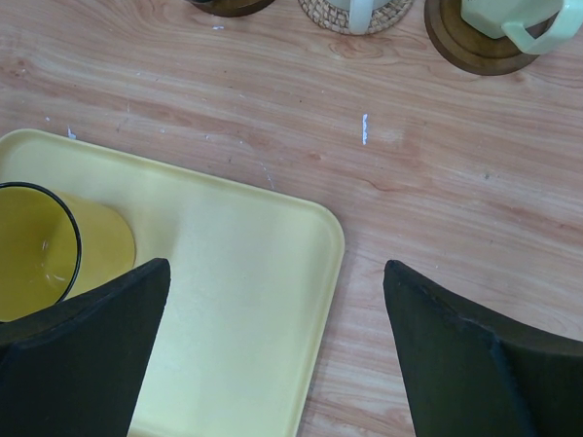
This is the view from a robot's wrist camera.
> distance from camera to the point at (373, 149)?
315 mm
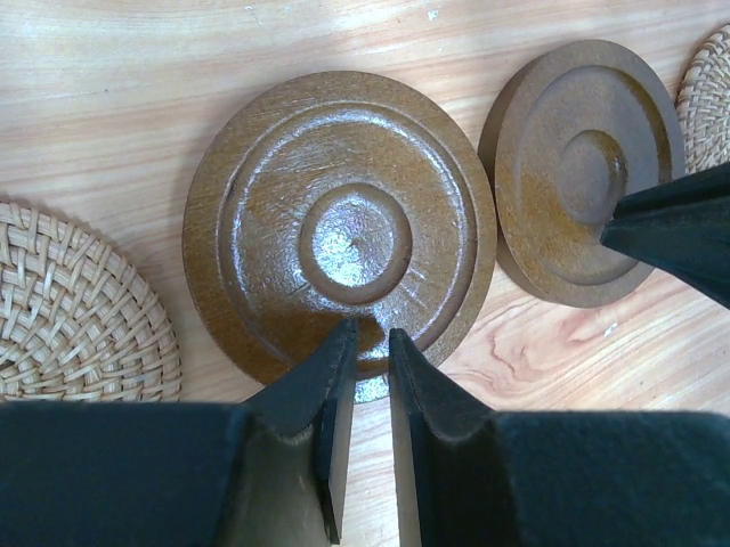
> distance from camera to the point at (487, 195)?
164 mm
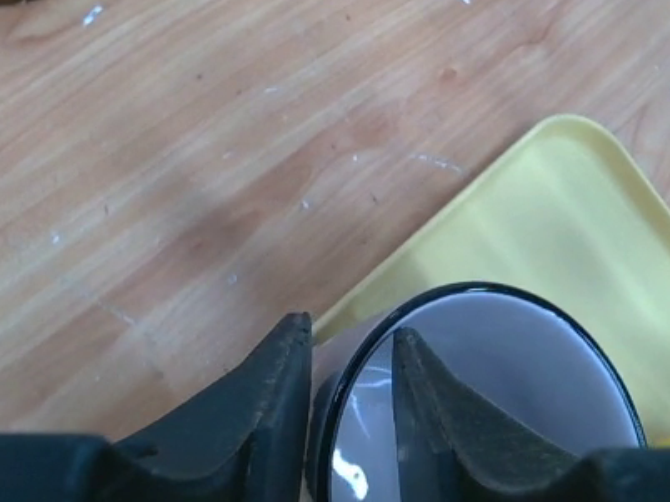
> distance from camera to the point at (564, 87)?
305 mm
